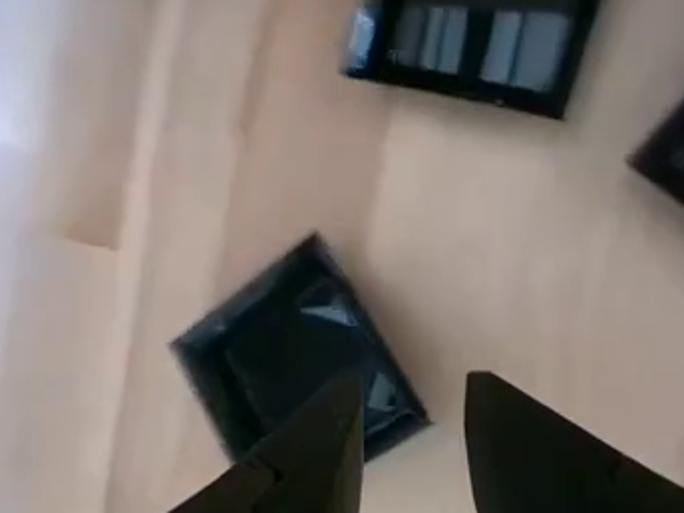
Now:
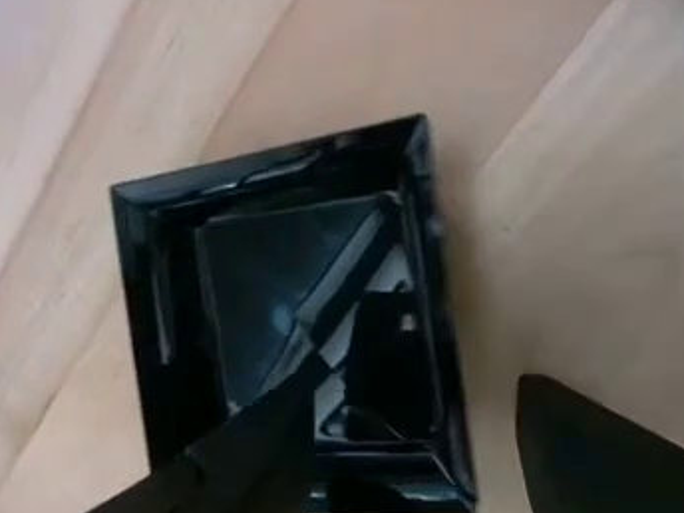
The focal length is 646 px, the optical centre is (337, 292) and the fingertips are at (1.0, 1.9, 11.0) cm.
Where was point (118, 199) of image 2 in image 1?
[176, 347]
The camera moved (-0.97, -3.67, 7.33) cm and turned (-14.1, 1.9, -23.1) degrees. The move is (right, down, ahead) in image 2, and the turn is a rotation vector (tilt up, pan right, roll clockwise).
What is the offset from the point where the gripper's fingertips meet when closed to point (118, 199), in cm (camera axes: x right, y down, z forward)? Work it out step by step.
Same point in image 1: (176, 347)
Lens distortion: small
Without the rotation = (176, 347) rotated by (14.1, -1.9, 23.1) degrees = (173, 116)
Shift in y = 116 - 199 = -83 px
Pixels from centre = 116 - 292 = -176 px
Depth = (focal length * move down - pixels from centre * move ahead) / shift = (646 * (-3.67) - (-176) * 7.33) / (-83) = (-2370.82 - (-1290.08)) / (-83) = -1080.74 / (-83) = 13.0 cm
Right of the camera = (x - centre x) * depth / focal length = (118 - 337) * 13.0 / 646 = -4.4 cm
Down from the camera = (y - centre y) * depth / focal length = (199 - 292) * 13.0 / 646 = -1.9 cm
From the fingertips = (right, down, depth) - fingertips = (-4.4, -1.9, 13.0) - (1.0, 1.9, 11.0) = (-5.4, -3.8, 2.0) cm
Would closing now pinch that exact spot? no
